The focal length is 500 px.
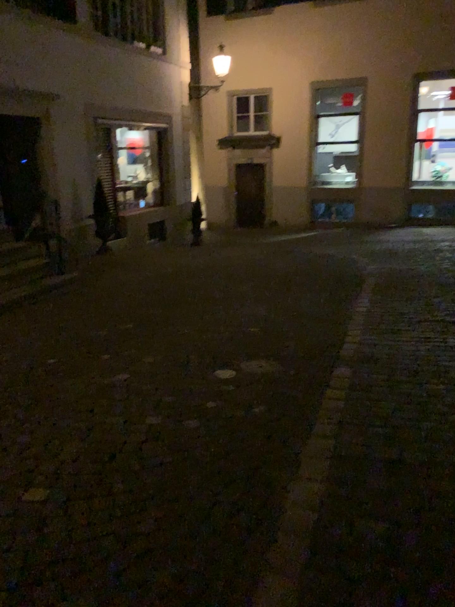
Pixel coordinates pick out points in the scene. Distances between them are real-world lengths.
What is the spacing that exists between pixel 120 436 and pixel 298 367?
1.61 meters

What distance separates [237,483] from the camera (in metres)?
2.39

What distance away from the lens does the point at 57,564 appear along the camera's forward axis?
6.15 feet

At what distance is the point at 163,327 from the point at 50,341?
3.42ft

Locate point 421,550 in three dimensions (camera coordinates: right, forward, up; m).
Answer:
(0.75, 1.93, -0.97)

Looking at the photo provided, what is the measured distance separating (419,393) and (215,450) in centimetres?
150

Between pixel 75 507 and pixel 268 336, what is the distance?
106 inches

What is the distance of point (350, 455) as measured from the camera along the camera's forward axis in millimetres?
2621

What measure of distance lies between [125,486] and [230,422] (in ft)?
2.76

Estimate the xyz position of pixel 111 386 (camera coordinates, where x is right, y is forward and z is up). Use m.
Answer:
(-0.80, 3.51, -0.62)

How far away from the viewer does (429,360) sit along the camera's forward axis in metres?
3.95

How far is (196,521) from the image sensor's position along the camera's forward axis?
2.12 m

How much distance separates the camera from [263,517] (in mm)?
2158

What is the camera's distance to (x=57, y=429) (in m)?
2.89

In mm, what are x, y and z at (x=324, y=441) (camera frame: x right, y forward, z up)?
(542, 2777, -795)

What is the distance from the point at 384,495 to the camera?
227cm

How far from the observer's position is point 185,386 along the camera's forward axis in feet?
11.6

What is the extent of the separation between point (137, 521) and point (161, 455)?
0.53 metres
